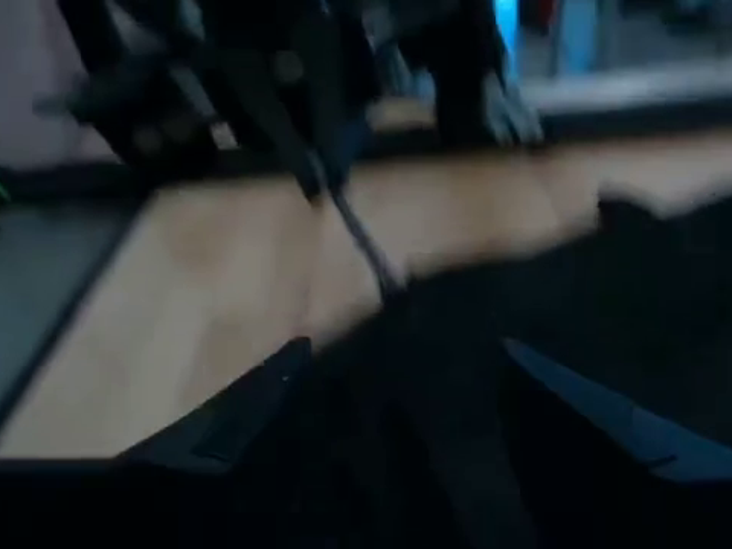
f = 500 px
the point at (38, 310) z-depth	433 mm
the point at (35, 188) z-depth	600 mm
the point at (183, 430) z-depth	65 mm
the point at (301, 363) z-depth	93 mm
the point at (258, 359) z-depth	364 mm
the point at (296, 389) z-depth	85 mm
